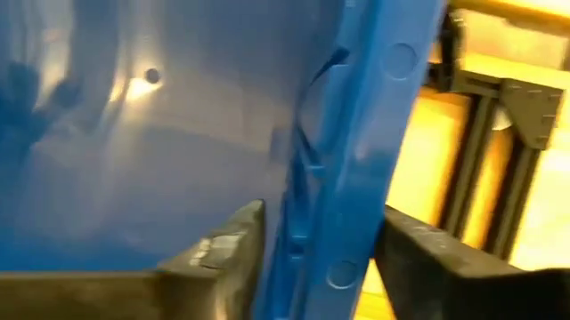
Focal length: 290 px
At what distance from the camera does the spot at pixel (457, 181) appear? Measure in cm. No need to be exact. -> About 30 cm
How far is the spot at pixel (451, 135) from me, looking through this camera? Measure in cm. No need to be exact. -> About 29 cm
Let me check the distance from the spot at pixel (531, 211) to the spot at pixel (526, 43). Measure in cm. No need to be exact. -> About 17 cm
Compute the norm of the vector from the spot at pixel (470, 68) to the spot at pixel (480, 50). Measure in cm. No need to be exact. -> About 2 cm
